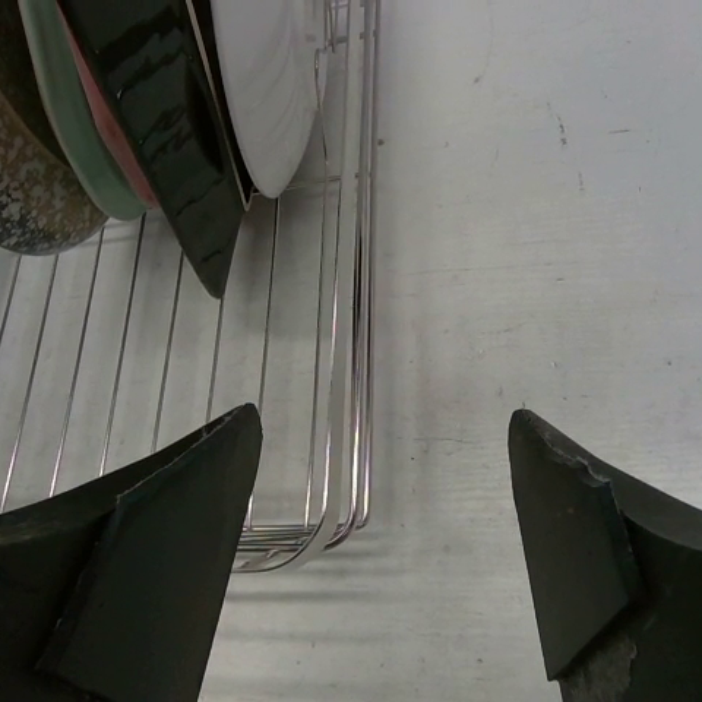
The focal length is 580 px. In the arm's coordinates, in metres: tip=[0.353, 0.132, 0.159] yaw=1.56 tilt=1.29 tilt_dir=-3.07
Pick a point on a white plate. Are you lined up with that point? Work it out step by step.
White plate: pixel (268, 40)
Spot straight below the gripper: (468, 503)
Gap right in the image ≈ -0.054 m
Gap up in the image ≈ 0.160 m
Image right, in the arm's axes = (cos(yaw), sin(yaw)) = (cos(1.56), sin(1.56)) = (0.011, 1.000)
Image up, in the arm's axes = (-sin(yaw), cos(yaw)) = (-1.000, 0.011)
Move = gap right · image right + gap up · image up = -0.054 · (0.011, 1.000) + 0.160 · (-1.000, 0.011) = (-0.161, -0.052) m
Goal = tip + move = (0.353, 0.132) + (-0.161, -0.052) = (0.192, 0.080) m
Length of the move = √((-0.161)² + (-0.052)²) = 0.169 m
Lined up (within 0.02 m)? 0.169 ≥ 0.02, so no
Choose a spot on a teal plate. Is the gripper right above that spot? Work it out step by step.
Teal plate: pixel (89, 157)
Spot straight below the gripper: (468, 503)
Gap right in the image ≈ -0.143 m
Gap up in the image ≈ 0.133 m
Image right, in the arm's axes = (cos(yaw), sin(yaw)) = (cos(1.56), sin(1.56)) = (0.011, 1.000)
Image up, in the arm's axes = (-sin(yaw), cos(yaw)) = (-1.000, 0.011)
Move = gap right · image right + gap up · image up = -0.143 · (0.011, 1.000) + 0.133 · (-1.000, 0.011) = (-0.135, -0.142) m
Goal = tip + move = (0.353, 0.132) + (-0.135, -0.142) = (0.218, -0.010) m
Length of the move = √((-0.135)² + (-0.142)²) = 0.196 m
Lined up (within 0.02 m)? 0.196 ≥ 0.02, so no
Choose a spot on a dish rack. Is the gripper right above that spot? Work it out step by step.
Dish rack: pixel (89, 354)
Spot straight below the gripper: (468, 503)
Gap right in the image ≈ -0.236 m
Gap up in the image ≈ 0.095 m
Image right, in the arm's axes = (cos(yaw), sin(yaw)) = (cos(1.56), sin(1.56)) = (0.011, 1.000)
Image up, in the arm's axes = (-sin(yaw), cos(yaw)) = (-1.000, 0.011)
Move = gap right · image right + gap up · image up = -0.236 · (0.011, 1.000) + 0.095 · (-1.000, 0.011) = (-0.098, -0.235) m
Goal = tip + move = (0.353, 0.132) + (-0.098, -0.235) = (0.255, -0.103) m
Length of the move = √((-0.098)² + (-0.235)²) = 0.255 m
Lined up (within 0.02 m)? 0.255 ≥ 0.02, so no
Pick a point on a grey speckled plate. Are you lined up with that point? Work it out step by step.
Grey speckled plate: pixel (8, 183)
Spot straight below the gripper: (468, 503)
Gap right in the image ≈ -0.164 m
Gap up in the image ≈ 0.111 m
Image right, in the arm's axes = (cos(yaw), sin(yaw)) = (cos(1.56), sin(1.56)) = (0.011, 1.000)
Image up, in the arm's axes = (-sin(yaw), cos(yaw)) = (-1.000, 0.011)
Move = gap right · image right + gap up · image up = -0.164 · (0.011, 1.000) + 0.111 · (-1.000, 0.011) = (-0.113, -0.163) m
Goal = tip + move = (0.353, 0.132) + (-0.113, -0.163) = (0.240, -0.031) m
Length of the move = √((-0.113)² + (-0.163)²) = 0.198 m
Lined up (within 0.02 m)? 0.198 ≥ 0.02, so no
